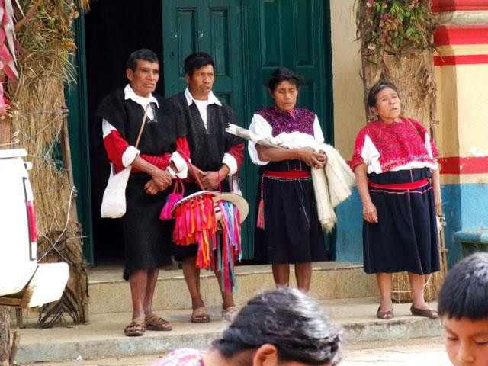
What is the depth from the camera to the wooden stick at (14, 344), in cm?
1144.7
